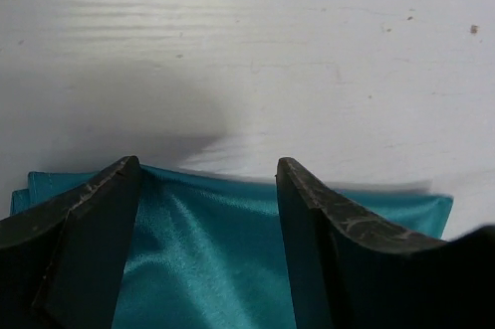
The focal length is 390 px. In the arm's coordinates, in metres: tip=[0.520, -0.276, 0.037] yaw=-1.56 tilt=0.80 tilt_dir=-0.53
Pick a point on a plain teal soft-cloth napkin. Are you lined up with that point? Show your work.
Plain teal soft-cloth napkin: at (205, 284)
Going straight down, the gripper lands at: (189, 155)
Error right in the image: about 0.005 m
Error up in the image: about -0.062 m
Image right, in the arm's axes = (cos(yaw), sin(yaw)) = (cos(-1.56), sin(-1.56)) = (0.011, -1.000)
Image up, in the arm's axes = (-sin(yaw), cos(yaw)) = (1.000, 0.011)
Move = error right * image right + error up * image up = 0.005 * (0.011, -1.000) + (-0.062) * (1.000, 0.011) = (-0.062, -0.006) m
Goal = tip + move = (0.520, -0.276) + (-0.062, -0.006) = (0.458, -0.282) m
Length of the move = sqrt((-0.062)^2 + (-0.006)^2) = 0.062 m
Lined up (within 0.02 m)? 0.062 >= 0.02, so no
